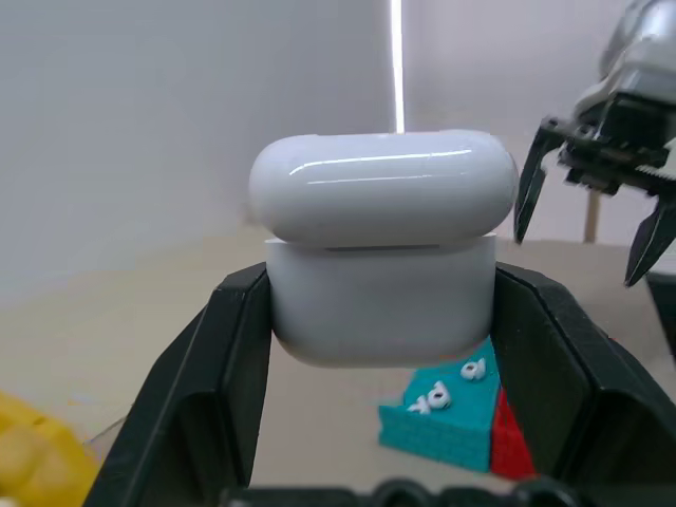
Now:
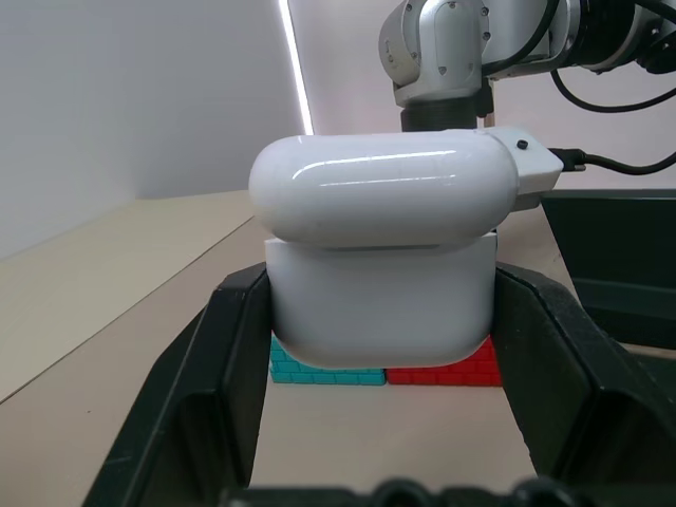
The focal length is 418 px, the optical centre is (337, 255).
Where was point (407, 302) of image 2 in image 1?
moved
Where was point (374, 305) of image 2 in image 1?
moved
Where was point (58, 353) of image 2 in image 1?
hidden
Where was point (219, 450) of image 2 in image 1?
on the gripper
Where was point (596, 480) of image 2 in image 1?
on the gripper
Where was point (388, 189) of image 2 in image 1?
moved
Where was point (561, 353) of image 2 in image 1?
on the gripper
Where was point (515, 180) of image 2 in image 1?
on the gripper
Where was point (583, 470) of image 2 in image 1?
on the gripper
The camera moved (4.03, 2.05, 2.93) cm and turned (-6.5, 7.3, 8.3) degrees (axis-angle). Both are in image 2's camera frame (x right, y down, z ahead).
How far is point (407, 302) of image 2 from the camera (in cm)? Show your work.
Match in image 1: it moved, so can't triangulate
Depth by eye ~ 8.5 cm
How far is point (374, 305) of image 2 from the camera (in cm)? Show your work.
Match in image 1: it moved, so can't triangulate
Depth by eye ~ 8.6 cm
